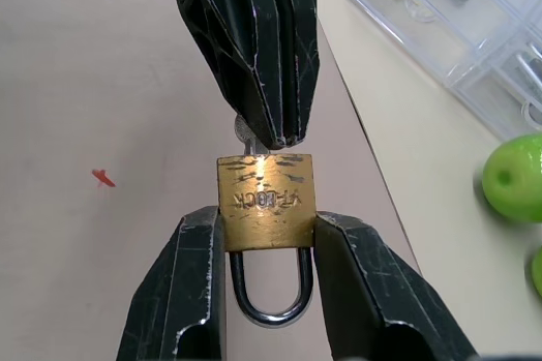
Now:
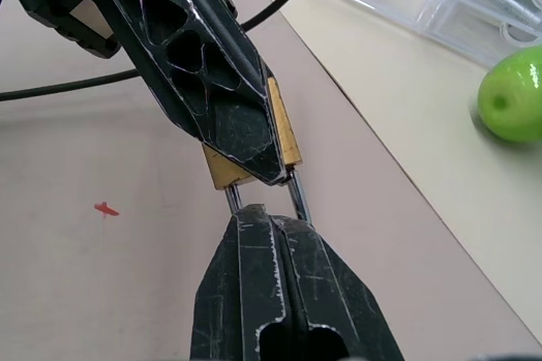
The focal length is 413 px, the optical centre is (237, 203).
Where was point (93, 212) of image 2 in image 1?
[89, 177]
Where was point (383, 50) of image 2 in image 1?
[408, 93]
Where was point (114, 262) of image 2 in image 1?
[96, 233]
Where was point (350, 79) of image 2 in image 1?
[370, 113]
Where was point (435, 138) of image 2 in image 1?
[436, 193]
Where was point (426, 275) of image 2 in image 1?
hidden
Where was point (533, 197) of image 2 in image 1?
[510, 274]
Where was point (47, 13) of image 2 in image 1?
moved
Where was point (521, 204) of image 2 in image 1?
[498, 278]
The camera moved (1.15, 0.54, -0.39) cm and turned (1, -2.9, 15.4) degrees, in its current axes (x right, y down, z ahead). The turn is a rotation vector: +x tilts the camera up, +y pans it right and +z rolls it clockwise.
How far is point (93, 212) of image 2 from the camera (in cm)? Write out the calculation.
Match in image 1: (89, 177)
Lens distortion: small
Without the rotation = (89, 177) rotated by (-1, 2.9, -15.4) degrees = (111, 221)
Parallax in x = 111 - 93 = 18 px
Pixels from centre = 111 - 237 = -126 px
Depth = (focal length * move right - pixels from centre * move ahead) / parallax = (413 * 1.15 - (-126) * (-0.39)) / 18 = (474.95 - 49.14) / 18 = 425.81 / 18 = 23.7 cm
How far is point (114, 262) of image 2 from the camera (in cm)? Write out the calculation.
Match in image 1: (96, 233)
Lens distortion: small
Without the rotation = (96, 233) rotated by (-1, 2.9, -15.4) degrees = (132, 273)
Parallax in x = 132 - 114 = 18 px
Pixels from centre = 132 - 237 = -105 px
Depth = (focal length * move right - pixels from centre * move ahead) / parallax = (413 * 1.15 - (-105) * (-0.39)) / 18 = (474.95 - 40.95) / 18 = 434 / 18 = 24.1 cm
